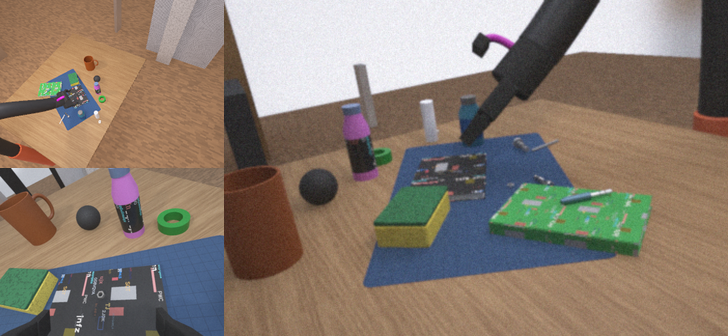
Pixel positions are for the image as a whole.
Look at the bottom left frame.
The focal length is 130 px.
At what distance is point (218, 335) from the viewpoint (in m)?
0.138

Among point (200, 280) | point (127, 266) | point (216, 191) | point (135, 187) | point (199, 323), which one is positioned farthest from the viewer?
point (216, 191)

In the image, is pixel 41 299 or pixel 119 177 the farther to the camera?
pixel 41 299

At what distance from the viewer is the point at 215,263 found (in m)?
0.185

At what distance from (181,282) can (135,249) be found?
0.093 m

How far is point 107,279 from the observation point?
8.24 inches

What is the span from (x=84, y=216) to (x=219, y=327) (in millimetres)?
272

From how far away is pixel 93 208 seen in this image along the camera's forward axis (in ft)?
0.962

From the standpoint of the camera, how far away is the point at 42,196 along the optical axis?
348 mm

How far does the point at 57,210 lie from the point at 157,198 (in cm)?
33.2

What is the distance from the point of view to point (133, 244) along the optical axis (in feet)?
0.840

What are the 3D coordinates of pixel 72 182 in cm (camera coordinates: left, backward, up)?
(37.5, -127.0, 66.4)

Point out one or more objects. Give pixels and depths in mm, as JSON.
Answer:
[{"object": "mug", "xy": [29, 217], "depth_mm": 305}, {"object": "nut", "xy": [99, 294], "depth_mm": 194}, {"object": "bottle", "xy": [127, 202], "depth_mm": 207}, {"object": "sponge", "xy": [26, 289], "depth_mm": 214}, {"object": "ball", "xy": [88, 217], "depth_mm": 285}, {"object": "book", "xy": [116, 307], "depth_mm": 177}]

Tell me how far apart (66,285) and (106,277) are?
0.073 meters

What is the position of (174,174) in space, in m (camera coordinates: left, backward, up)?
(-0.775, -1.657, 0.958)

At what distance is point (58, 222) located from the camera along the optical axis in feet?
1.322

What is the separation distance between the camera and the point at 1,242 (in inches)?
17.33

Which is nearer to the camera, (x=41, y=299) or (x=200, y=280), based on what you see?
(x=200, y=280)
